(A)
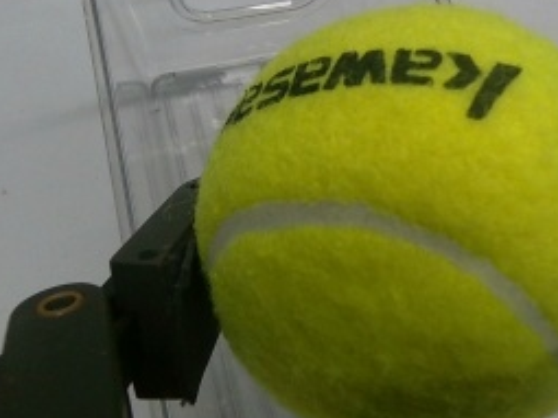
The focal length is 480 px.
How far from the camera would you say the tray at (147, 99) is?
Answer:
8.2 inches
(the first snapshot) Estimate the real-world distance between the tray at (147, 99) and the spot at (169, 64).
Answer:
0.8 inches
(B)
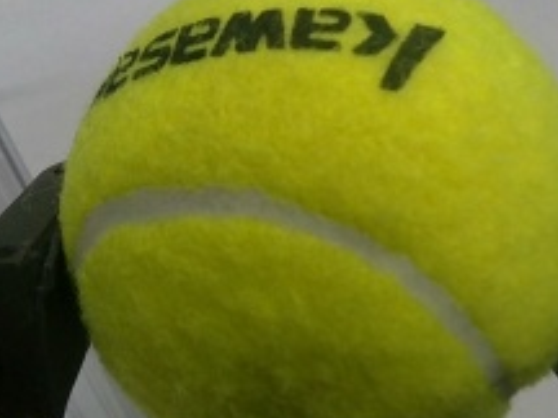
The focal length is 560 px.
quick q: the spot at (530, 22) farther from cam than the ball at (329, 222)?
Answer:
yes
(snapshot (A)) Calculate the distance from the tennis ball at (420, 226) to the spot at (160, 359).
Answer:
1.9 inches
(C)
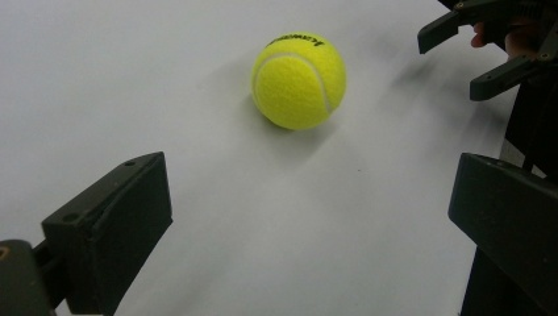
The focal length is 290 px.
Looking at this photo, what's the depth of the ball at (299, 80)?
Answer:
6.8 inches
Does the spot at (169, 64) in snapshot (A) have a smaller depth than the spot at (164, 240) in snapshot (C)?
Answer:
no
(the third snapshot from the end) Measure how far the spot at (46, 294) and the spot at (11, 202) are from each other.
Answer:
5.4 inches
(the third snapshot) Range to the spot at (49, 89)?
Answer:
7.0 inches
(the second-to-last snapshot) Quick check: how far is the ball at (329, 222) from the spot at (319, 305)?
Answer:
0.3 inches
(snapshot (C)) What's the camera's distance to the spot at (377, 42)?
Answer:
12.7 inches
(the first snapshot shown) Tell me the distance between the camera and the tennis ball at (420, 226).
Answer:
2.0 inches
